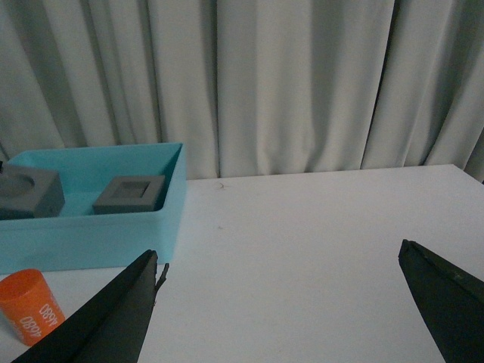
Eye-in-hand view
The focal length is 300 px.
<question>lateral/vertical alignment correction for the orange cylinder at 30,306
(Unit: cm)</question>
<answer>23.7 cm left, then 20.5 cm down.</answer>
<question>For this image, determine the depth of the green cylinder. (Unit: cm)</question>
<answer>No green cylinder in view.</answer>
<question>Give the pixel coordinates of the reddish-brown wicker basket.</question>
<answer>Not in view.</answer>
